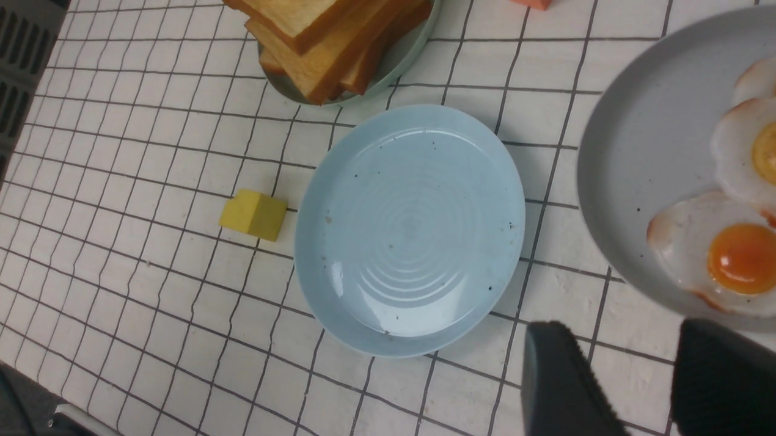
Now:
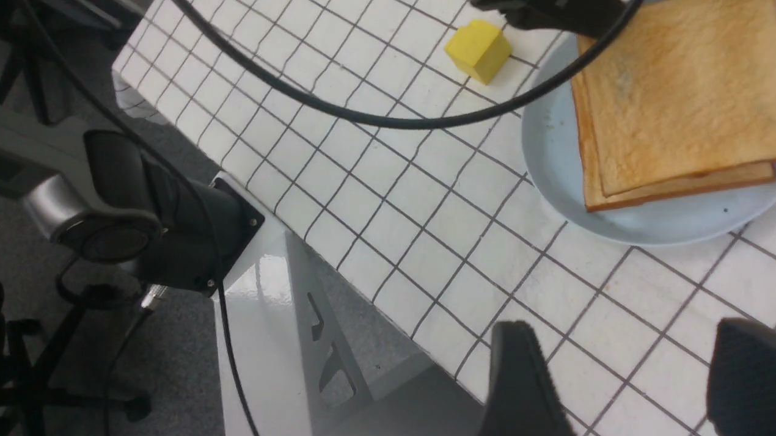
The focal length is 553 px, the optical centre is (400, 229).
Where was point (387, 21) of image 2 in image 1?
[178, 208]
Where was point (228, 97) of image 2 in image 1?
[57, 324]
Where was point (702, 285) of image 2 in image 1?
[504, 378]
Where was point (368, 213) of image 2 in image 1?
[201, 404]
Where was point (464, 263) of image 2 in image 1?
[298, 427]
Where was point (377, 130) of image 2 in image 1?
[192, 314]
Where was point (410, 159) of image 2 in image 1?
[227, 334]
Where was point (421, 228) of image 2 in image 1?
[252, 402]
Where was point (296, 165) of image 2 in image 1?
[127, 374]
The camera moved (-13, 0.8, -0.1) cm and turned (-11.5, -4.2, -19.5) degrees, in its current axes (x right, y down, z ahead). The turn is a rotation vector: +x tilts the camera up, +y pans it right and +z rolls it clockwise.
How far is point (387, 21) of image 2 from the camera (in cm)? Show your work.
In image 1: (178, 208)
Lens distortion: small
Corrected for the turn = (178, 208) rotated by (11.5, 4.2, 19.5) degrees = (254, 30)
Parallax in x = 254 - 387 = -133 px
Pixels from centre = 254 - 400 = -146 px
Depth = (focal length × move right - pixels from centre × move ahead) / parallax = (553 × (-13) - (-146) × (-0.1)) / (-133) = (-7189 - 14.6) / (-133) = -7203.6 / (-133) = 54.2 cm
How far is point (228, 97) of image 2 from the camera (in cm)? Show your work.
In image 1: (57, 324)
Lens distortion: small
Corrected for the turn = (57, 324) rotated by (11.5, 4.2, 19.5) degrees = (115, 104)
Parallax in x = 115 - 228 = -113 px
Pixels from centre = 115 - 400 = -285 px
Depth = (focal length × move right - pixels from centre × move ahead) / parallax = (553 × (-13) - (-285) × (-0.1)) / (-113) = (-7189 - 28.5) / (-113) = -7217.5 / (-113) = 63.9 cm
